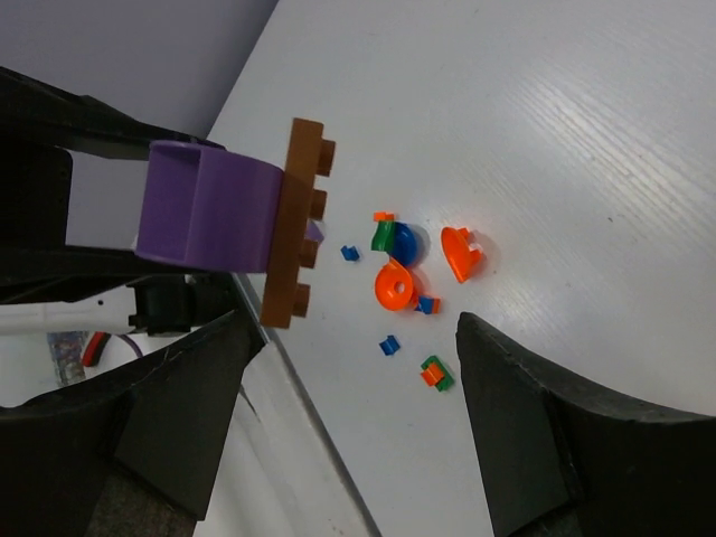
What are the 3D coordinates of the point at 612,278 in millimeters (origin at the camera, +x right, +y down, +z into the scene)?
(189, 9, 335)

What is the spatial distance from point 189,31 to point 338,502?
0.664 metres

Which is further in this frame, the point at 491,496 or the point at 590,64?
the point at 590,64

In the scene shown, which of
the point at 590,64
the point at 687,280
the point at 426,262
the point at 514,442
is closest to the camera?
the point at 514,442

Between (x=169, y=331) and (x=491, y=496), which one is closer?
(x=491, y=496)

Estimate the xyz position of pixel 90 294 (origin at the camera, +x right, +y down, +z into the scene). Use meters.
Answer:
(-0.109, 0.011, 0.172)

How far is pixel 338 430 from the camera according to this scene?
1.675 feet

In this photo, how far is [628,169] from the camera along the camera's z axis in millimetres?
331

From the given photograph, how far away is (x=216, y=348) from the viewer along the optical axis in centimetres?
11.9

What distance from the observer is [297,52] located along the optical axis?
1.907ft

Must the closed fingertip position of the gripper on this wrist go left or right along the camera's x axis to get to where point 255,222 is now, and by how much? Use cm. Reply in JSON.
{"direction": "left", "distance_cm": 2.6}

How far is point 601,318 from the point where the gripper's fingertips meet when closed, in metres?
0.268

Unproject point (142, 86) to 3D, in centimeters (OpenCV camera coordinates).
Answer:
(-33.7, -27.1, 65.5)

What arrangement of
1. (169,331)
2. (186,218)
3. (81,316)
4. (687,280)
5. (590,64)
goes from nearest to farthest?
(186,218), (687,280), (590,64), (81,316), (169,331)

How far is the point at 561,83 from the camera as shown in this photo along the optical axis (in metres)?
0.364

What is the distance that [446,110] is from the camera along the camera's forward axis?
0.433 m

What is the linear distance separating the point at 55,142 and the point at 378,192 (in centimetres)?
36.1

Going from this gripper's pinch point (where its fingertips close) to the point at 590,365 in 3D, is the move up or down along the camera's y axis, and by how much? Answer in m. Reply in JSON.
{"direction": "down", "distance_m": 0.059}

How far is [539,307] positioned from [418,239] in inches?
5.37

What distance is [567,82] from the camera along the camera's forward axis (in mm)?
361

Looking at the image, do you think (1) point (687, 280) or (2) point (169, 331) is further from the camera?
(2) point (169, 331)

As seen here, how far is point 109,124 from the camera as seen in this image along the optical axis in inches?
4.99

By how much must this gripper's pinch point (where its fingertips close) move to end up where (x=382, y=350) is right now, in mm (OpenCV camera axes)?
(22, 72, 325)

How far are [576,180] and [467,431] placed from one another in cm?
24.2

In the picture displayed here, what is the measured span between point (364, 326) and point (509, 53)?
306 mm

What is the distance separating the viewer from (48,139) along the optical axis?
5.52 inches

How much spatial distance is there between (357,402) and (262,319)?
0.387 m
